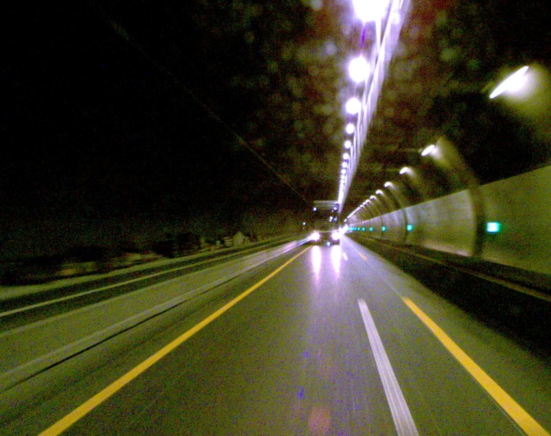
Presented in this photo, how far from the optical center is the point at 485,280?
39.5 ft

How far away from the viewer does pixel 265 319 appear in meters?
8.42

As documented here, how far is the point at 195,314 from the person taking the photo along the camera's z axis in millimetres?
9335

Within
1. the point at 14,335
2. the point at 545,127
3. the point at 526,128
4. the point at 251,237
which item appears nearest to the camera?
the point at 14,335

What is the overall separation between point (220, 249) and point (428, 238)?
54.6 feet

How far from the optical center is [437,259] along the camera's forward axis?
19583 mm

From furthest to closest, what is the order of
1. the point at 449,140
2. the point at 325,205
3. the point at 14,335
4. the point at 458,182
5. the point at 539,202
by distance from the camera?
the point at 325,205 > the point at 458,182 > the point at 449,140 > the point at 539,202 > the point at 14,335

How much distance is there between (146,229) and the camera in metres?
26.6

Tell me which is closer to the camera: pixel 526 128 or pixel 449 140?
pixel 526 128

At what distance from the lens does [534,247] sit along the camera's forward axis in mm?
12738

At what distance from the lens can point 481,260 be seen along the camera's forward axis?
17371mm

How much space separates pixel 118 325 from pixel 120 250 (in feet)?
54.8

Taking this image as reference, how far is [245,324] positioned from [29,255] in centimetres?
1183

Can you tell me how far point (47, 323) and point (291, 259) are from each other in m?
15.7

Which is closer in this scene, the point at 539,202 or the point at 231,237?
the point at 539,202

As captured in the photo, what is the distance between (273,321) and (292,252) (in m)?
21.7

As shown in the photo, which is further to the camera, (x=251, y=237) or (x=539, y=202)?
(x=251, y=237)

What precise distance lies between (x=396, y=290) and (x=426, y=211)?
63.4ft

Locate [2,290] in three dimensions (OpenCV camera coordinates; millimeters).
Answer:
(-7983, 2173, 14685)

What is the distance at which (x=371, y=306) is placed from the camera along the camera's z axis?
9074 mm

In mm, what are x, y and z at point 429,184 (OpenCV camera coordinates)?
(8959, -1937, 24774)

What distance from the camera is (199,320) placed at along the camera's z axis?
8.65m

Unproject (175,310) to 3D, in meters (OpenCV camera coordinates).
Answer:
(-1.95, 1.88, 9.52)
